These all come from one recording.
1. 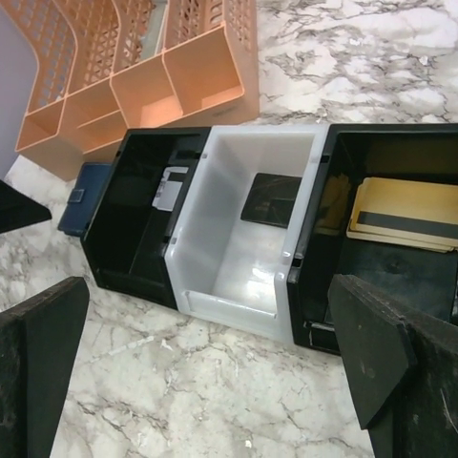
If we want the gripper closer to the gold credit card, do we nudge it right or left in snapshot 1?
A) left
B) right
B)
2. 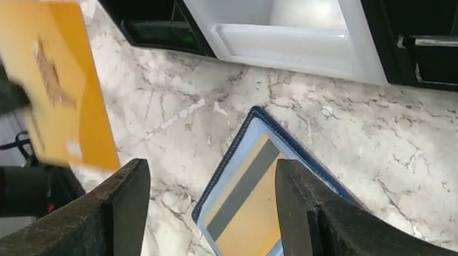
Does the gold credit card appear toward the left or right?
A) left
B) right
A)
